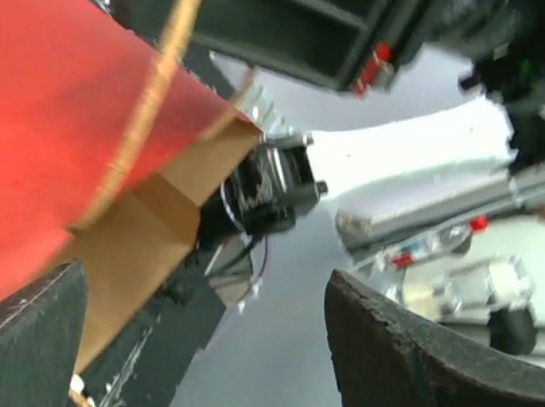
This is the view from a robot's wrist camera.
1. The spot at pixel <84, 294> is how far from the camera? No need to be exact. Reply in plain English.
It's about 143 mm away.
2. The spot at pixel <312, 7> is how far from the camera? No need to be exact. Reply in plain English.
It's about 169 mm away.
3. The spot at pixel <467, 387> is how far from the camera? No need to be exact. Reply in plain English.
It's about 70 mm away.
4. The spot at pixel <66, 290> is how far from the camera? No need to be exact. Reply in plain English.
It's about 122 mm away.
